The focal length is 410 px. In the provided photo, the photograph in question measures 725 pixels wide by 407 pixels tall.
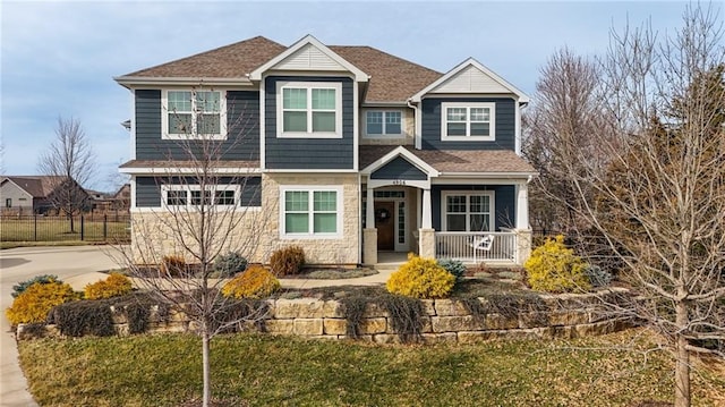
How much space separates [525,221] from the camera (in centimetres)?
1301

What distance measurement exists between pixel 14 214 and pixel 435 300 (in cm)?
4267

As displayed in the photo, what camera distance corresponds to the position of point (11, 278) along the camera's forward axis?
497 inches

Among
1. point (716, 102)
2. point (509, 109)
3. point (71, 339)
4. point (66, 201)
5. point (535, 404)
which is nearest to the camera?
point (716, 102)

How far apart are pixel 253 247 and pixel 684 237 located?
532 cm

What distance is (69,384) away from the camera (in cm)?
637

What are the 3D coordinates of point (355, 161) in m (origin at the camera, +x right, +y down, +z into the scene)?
(-0.22, -1.26, 12.45)

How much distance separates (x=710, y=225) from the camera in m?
5.08

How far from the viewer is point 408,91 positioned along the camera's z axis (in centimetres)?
1584

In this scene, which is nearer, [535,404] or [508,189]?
[535,404]

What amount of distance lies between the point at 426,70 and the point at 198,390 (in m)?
15.1

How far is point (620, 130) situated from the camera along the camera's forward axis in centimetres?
518

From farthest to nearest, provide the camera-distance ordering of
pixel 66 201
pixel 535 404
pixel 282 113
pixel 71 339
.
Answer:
pixel 66 201 → pixel 282 113 → pixel 71 339 → pixel 535 404

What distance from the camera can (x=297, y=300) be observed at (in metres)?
8.29

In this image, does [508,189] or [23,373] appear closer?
[23,373]

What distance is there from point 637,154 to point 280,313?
6521 mm

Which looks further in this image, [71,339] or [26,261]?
[26,261]

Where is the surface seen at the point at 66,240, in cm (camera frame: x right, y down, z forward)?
(-1664, 210, 2317)

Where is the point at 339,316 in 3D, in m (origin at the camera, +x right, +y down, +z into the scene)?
(-0.46, 2.24, 8.14)

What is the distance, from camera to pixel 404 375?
22.5 ft

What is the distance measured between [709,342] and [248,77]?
41.1 feet

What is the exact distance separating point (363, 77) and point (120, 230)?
1976 cm

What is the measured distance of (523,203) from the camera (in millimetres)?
13031
